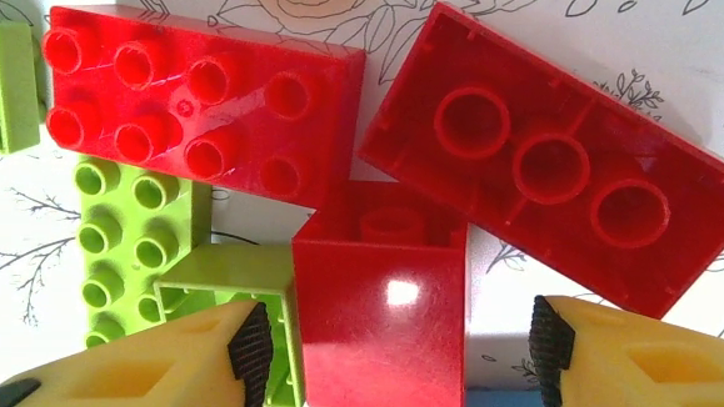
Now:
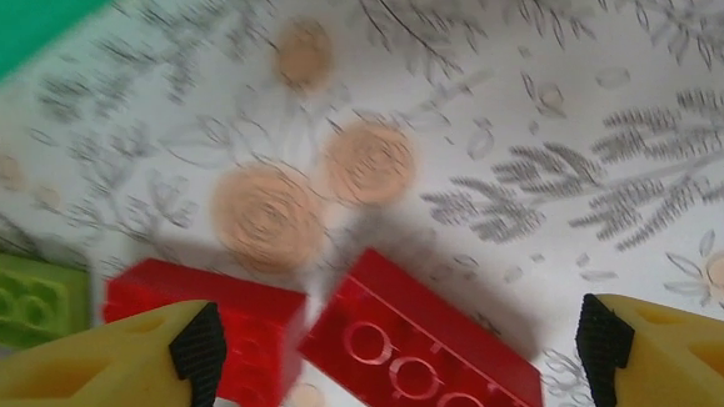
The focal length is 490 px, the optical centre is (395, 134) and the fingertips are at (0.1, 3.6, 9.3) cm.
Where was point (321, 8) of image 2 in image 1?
out of view
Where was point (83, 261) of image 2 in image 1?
[17, 15]
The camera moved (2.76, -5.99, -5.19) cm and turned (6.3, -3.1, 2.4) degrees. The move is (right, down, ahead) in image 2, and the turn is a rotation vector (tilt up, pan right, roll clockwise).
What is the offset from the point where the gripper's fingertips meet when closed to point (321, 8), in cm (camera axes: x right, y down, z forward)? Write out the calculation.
Same point in image 1: out of view, so can't triangulate
Depth by eye ≈ 14.5 cm
Right of the camera = (x - centre x) × depth / focal length = (321 - 395) × 14.5 / 490 = -2.2 cm
Down from the camera = (y - centre y) × depth / focal length = (8 - 134) × 14.5 / 490 = -3.7 cm
Offset = (right, down, depth) - fingertips = (-2.2, -3.7, 14.5) - (0.1, 3.6, 9.3) = (-2.3, -7.3, 5.2) cm
Would closing now pinch that exact spot? no
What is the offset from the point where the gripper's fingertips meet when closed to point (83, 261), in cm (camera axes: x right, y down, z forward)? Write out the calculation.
Same point in image 1: (17, 15)
Lens distortion: small
Without the rotation = (17, 15) rotated by (-6.3, 3.1, -2.4) degrees = (61, 89)
Shift in y = 89 - 261 = -172 px
Pixels from centre = 89 - 134 = -45 px
Depth = (focal length × move down - pixels from centre × move ahead) / shift = (490 × (-5.99) - (-45) × (-5.19)) / (-172) = (-2935.1 - 233.55) / (-172) = -3168.65 / (-172) = 18.4 cm
Right of the camera ≈ -11.9 cm
Down from the camera ≈ 4.9 cm
Offset = (right, down, depth) - fingertips = (-11.9, 4.9, 18.4) - (0.1, 3.6, 9.3) = (-12.0, 1.3, 9.1) cm
Would closing now pinch that exact spot? no
